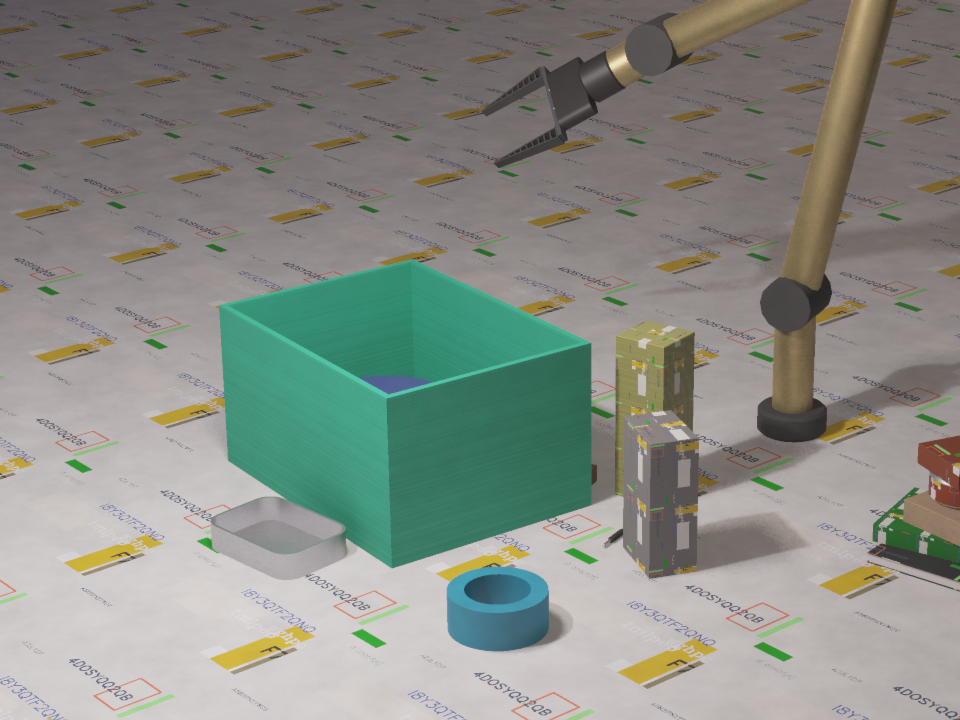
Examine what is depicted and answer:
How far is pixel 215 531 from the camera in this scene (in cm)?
286.7

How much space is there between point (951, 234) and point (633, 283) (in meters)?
0.591

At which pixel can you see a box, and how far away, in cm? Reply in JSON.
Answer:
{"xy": [660, 493], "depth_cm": 275.3}

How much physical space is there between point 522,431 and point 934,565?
0.517m

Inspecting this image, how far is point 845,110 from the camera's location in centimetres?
298.2

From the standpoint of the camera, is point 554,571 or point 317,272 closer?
point 554,571

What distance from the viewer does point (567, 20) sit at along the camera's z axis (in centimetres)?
547.2

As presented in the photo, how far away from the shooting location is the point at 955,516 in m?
2.782

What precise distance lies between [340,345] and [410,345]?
4.51 inches

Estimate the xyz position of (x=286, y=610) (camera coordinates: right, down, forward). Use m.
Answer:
(-0.224, 0.289, 2.729)

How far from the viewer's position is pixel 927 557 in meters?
2.802

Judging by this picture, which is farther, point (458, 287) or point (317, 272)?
point (317, 272)

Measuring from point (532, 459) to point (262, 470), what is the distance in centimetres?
37.7

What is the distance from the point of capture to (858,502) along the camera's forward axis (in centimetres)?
298.0

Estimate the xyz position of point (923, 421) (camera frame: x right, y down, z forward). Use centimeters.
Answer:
(60.5, 8.4, 322.1)

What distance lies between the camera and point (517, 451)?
9.469 ft

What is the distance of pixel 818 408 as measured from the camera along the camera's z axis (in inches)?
125.14

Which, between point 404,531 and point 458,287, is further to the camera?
point 458,287
